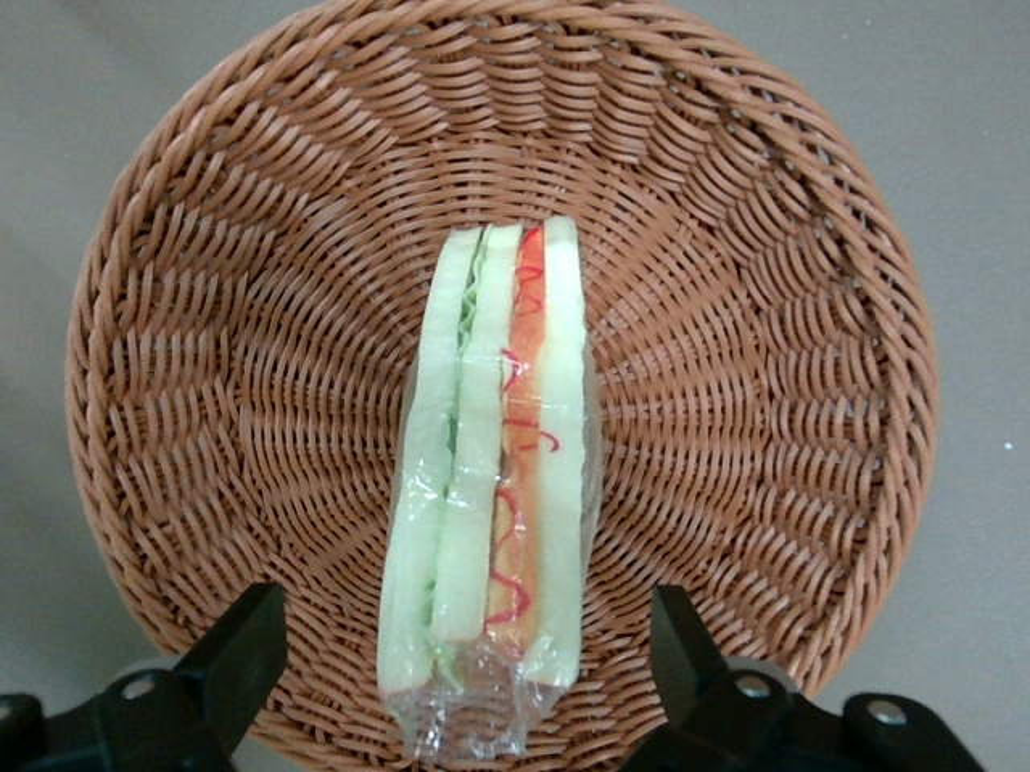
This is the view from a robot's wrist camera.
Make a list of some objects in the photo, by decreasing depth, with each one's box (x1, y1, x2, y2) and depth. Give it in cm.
brown wicker basket: [66, 0, 937, 770]; 24.9 cm
wrapped sandwich: [378, 217, 600, 761]; 16.3 cm

